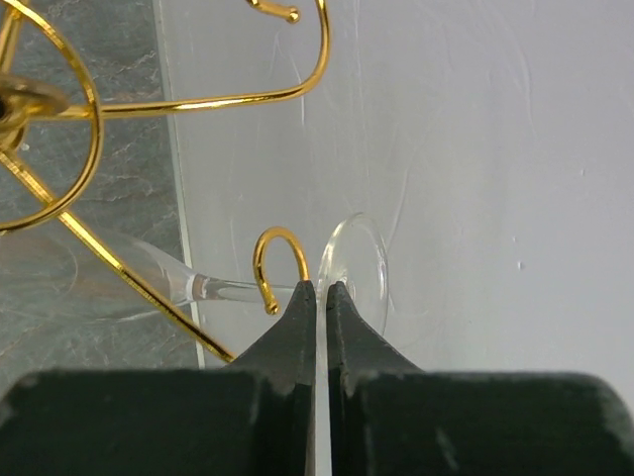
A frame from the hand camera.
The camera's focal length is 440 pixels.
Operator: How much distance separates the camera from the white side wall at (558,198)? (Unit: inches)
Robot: 12.6
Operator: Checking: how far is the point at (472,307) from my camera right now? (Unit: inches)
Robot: 14.6
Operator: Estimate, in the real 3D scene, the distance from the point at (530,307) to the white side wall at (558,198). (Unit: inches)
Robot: 3.5
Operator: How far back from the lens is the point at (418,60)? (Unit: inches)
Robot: 14.5
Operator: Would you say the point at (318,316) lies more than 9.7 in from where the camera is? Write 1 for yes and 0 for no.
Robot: 0
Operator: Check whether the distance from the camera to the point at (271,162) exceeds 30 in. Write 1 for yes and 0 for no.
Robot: 0
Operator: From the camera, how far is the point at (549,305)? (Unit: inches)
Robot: 13.1
